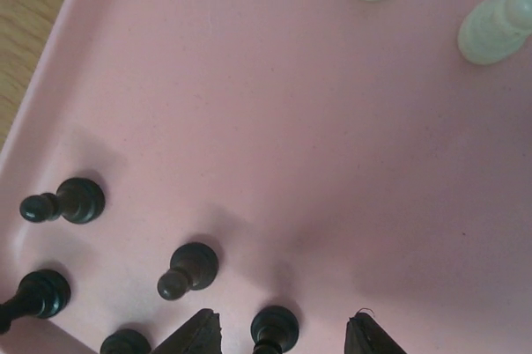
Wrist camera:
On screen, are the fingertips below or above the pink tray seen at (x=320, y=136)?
below
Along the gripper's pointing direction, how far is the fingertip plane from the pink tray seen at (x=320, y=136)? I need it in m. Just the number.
0.031
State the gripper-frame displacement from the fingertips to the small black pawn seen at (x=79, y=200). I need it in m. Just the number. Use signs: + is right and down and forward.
-0.066, -0.027, 0.027
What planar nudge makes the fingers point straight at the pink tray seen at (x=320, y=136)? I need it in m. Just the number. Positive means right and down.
0.010, -0.047
